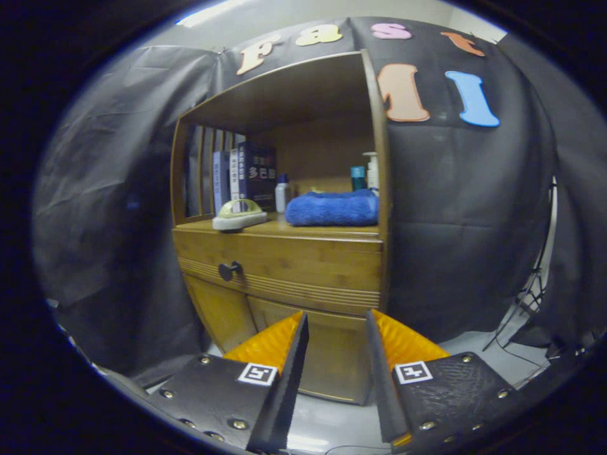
* **distance the folded blue towel at x=332, y=208 to the dark round knob at x=229, y=270:** 24.4 centimetres.
* **camera depth of the dark round knob at x=229, y=270:** 38.9 centimetres.
* **measured depth of the folded blue towel at x=332, y=208:** 35.2 centimetres.
* **the small white bottle at x=282, y=193 z-depth:** 65.8 centimetres.
* **depth to point x=496, y=306:** 56.4 centimetres.
